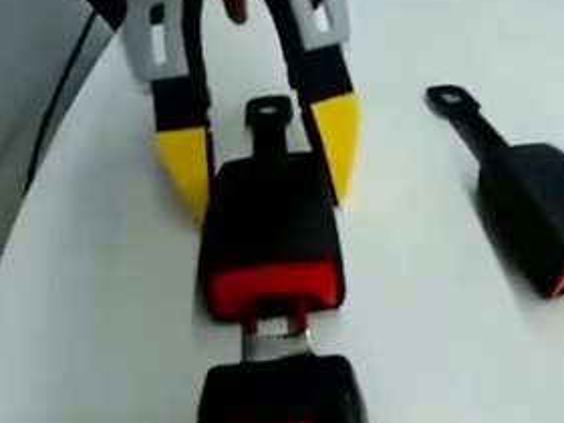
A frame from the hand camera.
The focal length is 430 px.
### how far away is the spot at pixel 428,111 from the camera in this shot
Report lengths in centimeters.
Roughly 24.1 cm.

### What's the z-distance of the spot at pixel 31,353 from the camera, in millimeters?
Roughly 155 mm.

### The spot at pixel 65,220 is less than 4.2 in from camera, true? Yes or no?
No.

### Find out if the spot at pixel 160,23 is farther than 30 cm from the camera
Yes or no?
No.

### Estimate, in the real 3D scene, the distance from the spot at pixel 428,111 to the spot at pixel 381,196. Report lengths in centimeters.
Roughly 8.2 cm.

